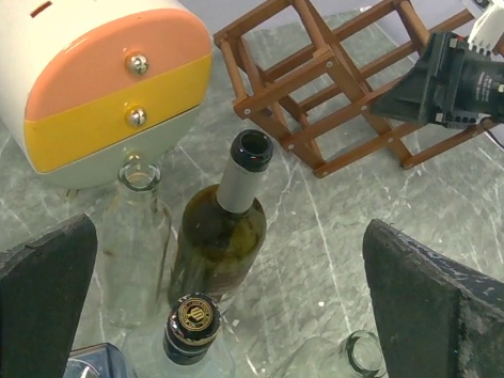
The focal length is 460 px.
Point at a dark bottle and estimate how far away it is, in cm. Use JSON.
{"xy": [223, 219], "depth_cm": 36.8}
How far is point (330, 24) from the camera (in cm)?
93.2
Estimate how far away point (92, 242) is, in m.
0.145
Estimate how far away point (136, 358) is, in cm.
30.1
